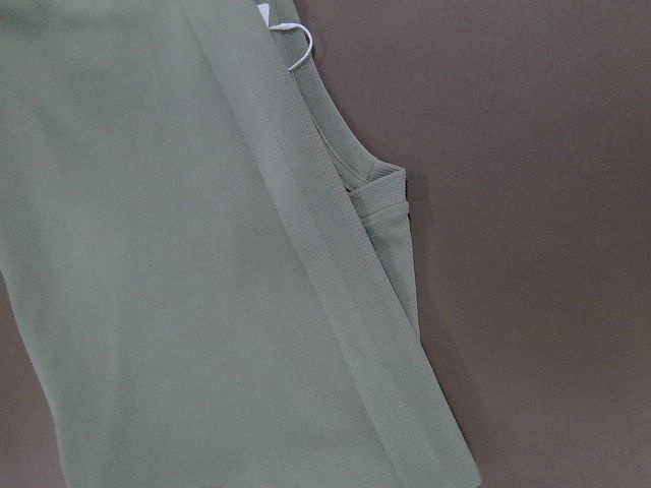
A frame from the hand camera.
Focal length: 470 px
What's the camera's distance to the surface at <331, 358>?
Options: 30.0 cm | 15.7 cm | 57.4 cm
Answer: 30.0 cm
Find the depth of the surface at <603, 39>.
Options: 24.3 cm | 12.5 cm
Answer: 24.3 cm
What's the depth to the surface at <230, 402>?
Options: 21.1 cm | 32.9 cm | 13.6 cm | 51.3 cm
Answer: 32.9 cm
Along the viewing direction, how far away is the surface at <127, 264>?
Options: 10.0 cm | 5.3 cm | 18.9 cm | 35.9 cm
Answer: 35.9 cm
Straight-line distance, the surface at <603, 39> to the surface at <331, 358>?
Options: 12.1 cm | 23.5 cm
Answer: 23.5 cm
ok so the surface at <402, 220> and the surface at <146, 445>, which one is further away from the camera in this shot
Options: the surface at <146, 445> | the surface at <402, 220>
Answer: the surface at <146, 445>
